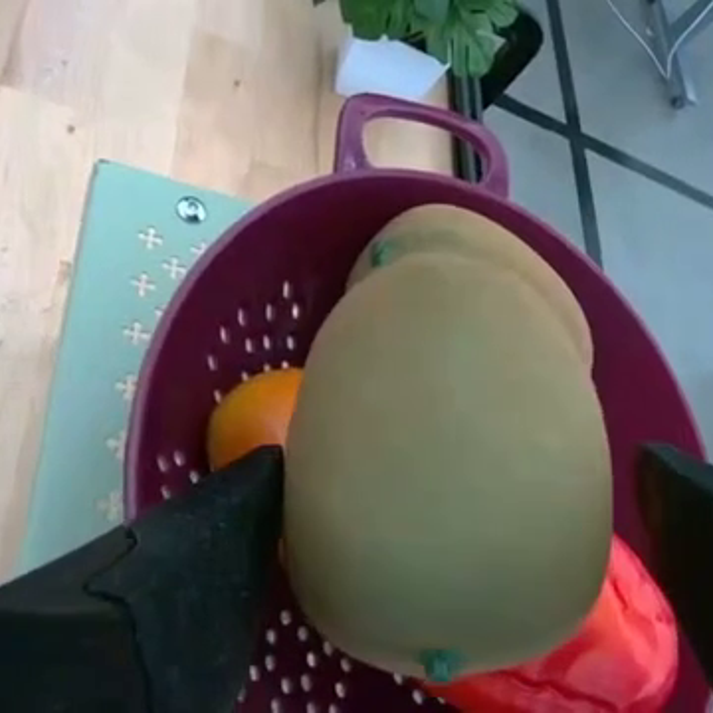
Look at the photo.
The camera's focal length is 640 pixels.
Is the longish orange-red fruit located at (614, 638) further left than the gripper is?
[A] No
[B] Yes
A

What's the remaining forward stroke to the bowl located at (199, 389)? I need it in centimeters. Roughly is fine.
2 cm

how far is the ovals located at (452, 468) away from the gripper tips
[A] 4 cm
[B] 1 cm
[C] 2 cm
C

